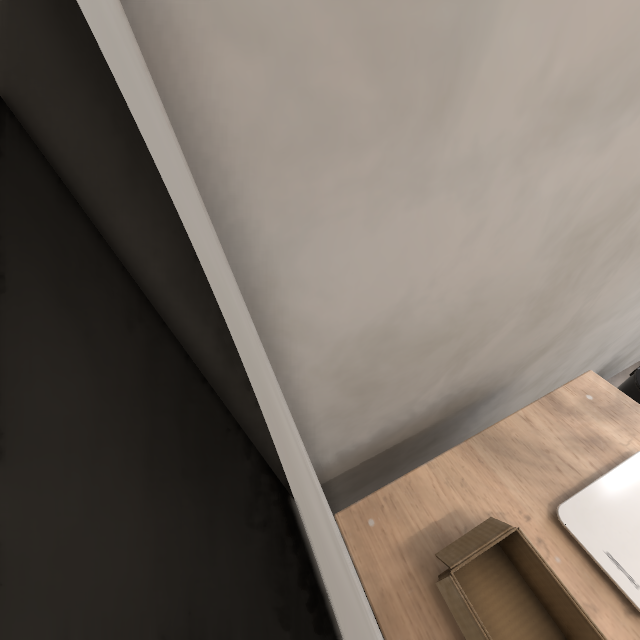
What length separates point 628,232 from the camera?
51.3 cm

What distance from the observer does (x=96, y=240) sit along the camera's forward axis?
0.853 feet

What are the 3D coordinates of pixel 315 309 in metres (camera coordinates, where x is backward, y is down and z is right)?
(-0.314, -0.011, -0.005)

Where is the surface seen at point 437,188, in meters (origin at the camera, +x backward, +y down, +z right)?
(-0.279, -0.127, 0.113)

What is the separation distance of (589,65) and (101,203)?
18.05 inches

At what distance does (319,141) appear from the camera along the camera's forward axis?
209 millimetres

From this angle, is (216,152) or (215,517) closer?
(216,152)

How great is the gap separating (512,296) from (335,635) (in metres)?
0.867

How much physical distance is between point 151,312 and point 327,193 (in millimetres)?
236

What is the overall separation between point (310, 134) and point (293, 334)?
191mm

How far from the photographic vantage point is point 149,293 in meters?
0.331

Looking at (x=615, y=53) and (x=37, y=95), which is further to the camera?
(x=615, y=53)

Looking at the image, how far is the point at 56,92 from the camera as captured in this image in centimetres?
21.0

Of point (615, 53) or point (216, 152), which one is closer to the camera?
point (216, 152)

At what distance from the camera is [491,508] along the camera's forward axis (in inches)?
18.78

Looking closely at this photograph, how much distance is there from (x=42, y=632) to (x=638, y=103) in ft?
1.977

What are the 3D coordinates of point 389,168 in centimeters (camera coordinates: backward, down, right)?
(-24.5, -12.8, 5.9)

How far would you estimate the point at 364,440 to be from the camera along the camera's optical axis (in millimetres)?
620

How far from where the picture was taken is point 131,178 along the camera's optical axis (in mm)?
259

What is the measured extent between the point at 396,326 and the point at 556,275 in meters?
0.334

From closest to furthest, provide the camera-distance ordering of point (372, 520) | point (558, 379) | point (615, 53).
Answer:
point (615, 53) → point (372, 520) → point (558, 379)

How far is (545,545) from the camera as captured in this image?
438mm

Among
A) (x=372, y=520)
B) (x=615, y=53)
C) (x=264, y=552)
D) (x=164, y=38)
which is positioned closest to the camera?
(x=164, y=38)
